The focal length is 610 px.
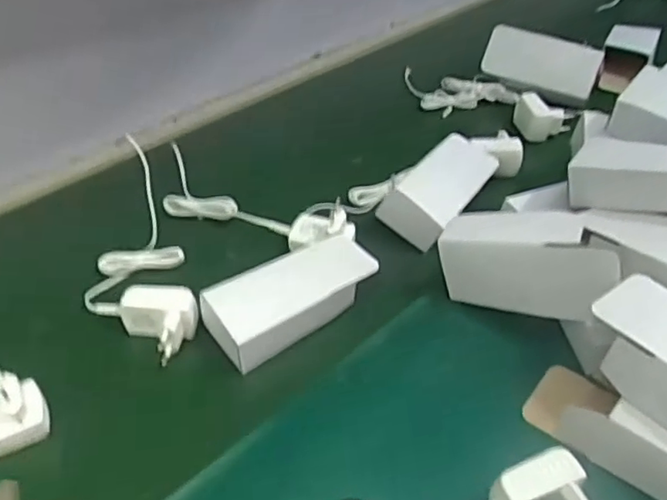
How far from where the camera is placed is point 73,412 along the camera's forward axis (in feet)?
1.743

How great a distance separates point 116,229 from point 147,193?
0.148 ft

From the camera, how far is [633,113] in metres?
0.560

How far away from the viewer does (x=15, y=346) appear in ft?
1.771

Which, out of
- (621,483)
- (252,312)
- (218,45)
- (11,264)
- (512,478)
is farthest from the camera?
(218,45)

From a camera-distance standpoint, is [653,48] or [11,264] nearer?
[11,264]

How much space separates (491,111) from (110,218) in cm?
50.5

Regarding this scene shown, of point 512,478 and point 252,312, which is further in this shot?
point 252,312

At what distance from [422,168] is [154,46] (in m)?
0.415

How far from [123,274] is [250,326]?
0.168 meters

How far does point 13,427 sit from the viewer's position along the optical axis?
436 mm

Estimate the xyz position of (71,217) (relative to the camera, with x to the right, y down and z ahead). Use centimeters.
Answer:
(-24.6, -3.0, 57.6)

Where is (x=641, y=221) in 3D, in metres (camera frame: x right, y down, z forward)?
(0.273, -0.026, 0.545)

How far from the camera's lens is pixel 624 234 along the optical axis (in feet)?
1.742

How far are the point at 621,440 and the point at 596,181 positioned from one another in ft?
0.741

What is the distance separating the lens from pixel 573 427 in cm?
44.0

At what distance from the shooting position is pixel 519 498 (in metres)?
0.381

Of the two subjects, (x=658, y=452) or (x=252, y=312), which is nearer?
(x=658, y=452)

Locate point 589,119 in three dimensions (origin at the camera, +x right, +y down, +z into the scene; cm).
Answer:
(26.3, -13.4, 63.0)

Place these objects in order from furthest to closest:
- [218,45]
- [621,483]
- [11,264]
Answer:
[218,45] → [11,264] → [621,483]

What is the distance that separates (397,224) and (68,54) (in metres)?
0.361

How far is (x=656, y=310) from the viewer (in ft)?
1.485

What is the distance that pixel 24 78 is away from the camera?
58.2 cm
